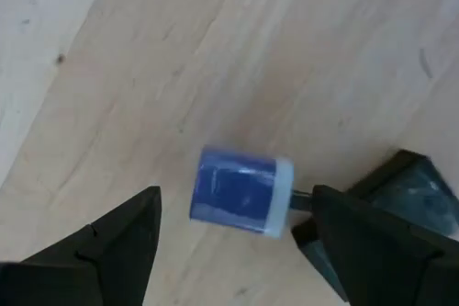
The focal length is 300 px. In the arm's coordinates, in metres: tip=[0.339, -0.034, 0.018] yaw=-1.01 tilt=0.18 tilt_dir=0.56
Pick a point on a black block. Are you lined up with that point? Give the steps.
Black block: at (408, 196)
Spot straight below the gripper: (235, 195)
Error right in the image ≈ 0.069 m
Error up in the image ≈ -0.003 m
Image right, in the arm's axes = (cos(yaw), sin(yaw)) = (cos(-1.01), sin(-1.01)) = (0.532, -0.847)
Image up, in the arm's axes = (-sin(yaw), cos(yaw)) = (0.847, 0.532)
Move = error right · image right + error up · image up = 0.069 · (0.532, -0.847) + (-0.003) · (0.847, 0.532) = (0.034, -0.060) m
Goal = tip + move = (0.339, -0.034) + (0.034, -0.060) = (0.373, -0.094) m
Distance to move = √(0.034² + (-0.060)²) = 0.069 m
Lined up (within 0.02 m)? 0.069 ≥ 0.02, so no
